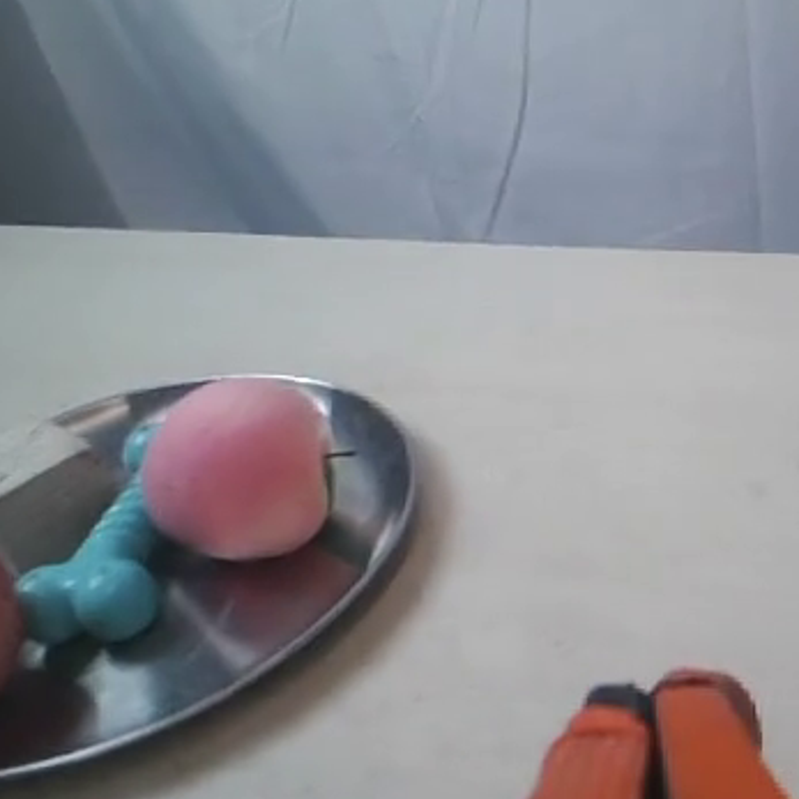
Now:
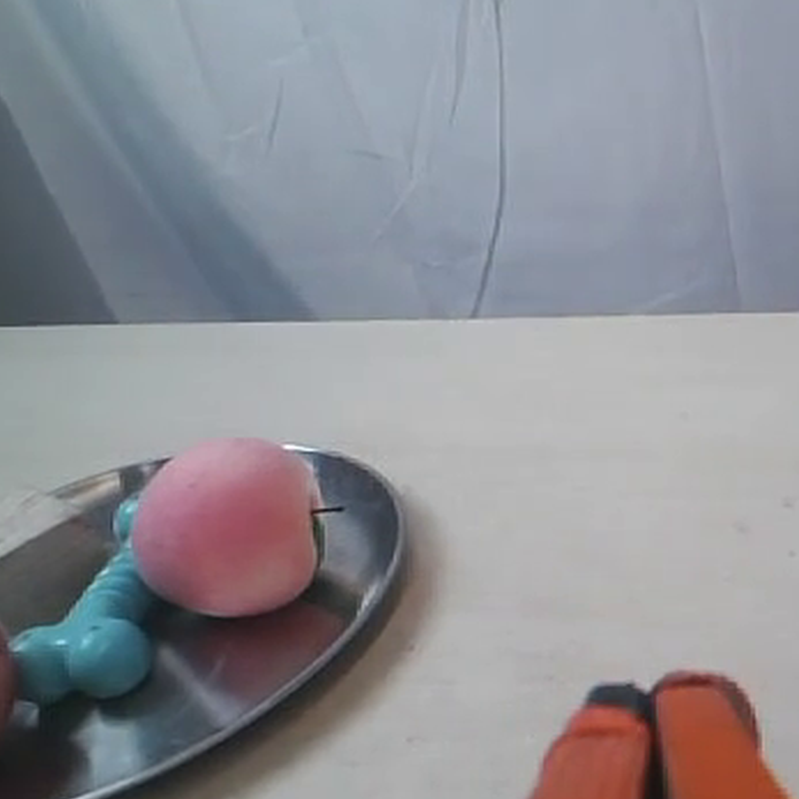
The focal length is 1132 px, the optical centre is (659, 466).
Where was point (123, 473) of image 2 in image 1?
[131, 398]
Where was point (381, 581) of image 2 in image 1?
[392, 532]
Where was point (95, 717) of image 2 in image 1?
[103, 659]
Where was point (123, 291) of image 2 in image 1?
[131, 188]
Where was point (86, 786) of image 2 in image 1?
[95, 733]
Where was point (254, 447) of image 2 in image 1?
[267, 390]
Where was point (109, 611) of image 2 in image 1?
[118, 551]
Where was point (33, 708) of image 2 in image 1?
[39, 647]
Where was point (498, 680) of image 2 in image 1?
[507, 643]
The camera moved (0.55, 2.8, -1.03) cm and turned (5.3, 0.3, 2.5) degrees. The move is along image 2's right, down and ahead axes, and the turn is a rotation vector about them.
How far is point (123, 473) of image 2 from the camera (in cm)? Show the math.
Match in image 1: (131, 398)
Lens distortion: small
Without the rotation = (131, 398) rotated by (-5.3, -0.3, -2.5) degrees = (124, 526)
Disparity in y = 526 − 473 = 53 px
Pixels from centre = 526 − 466 = 60 px
Depth = (focal length × move down − pixels from centre × move ahead) / disparity = (1132 × 2.8 − 60 × (-1.03)) / 53 = (3169.6 − (-61.8)) / 53 = 3231.4 / 53 = 61.0 cm
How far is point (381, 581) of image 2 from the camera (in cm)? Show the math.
Match in image 1: (392, 532)
Lens distortion: small
Without the rotation = (392, 532) rotated by (-5.3, -0.3, -2.5) degrees = (388, 650)
Disparity in y = 650 − 581 = 69 px
Pixels from centre = 650 − 466 = 184 px
Depth = (focal length × move down − pixels from centre × move ahead) / disparity = (1132 × 2.8 − 184 × (-1.03)) / 69 = (3169.6 − (-189.52)) / 69 = 3359.12 / 69 = 48.7 cm
